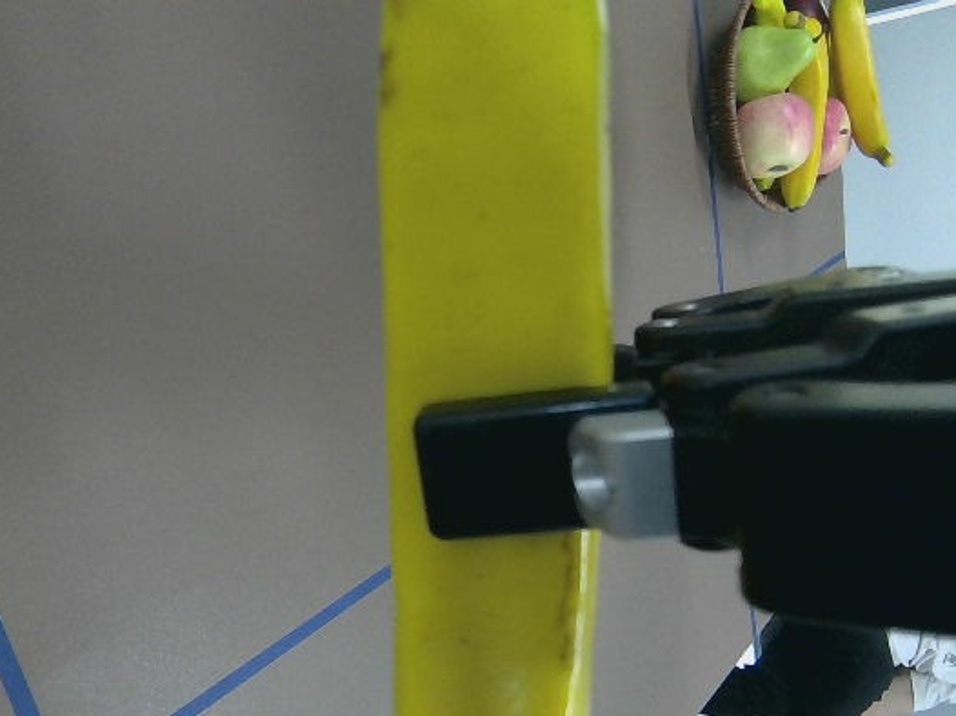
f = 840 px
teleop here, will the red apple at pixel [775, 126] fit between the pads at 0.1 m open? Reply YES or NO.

YES

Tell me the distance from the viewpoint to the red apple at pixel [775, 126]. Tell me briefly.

Approximately 0.827 m.

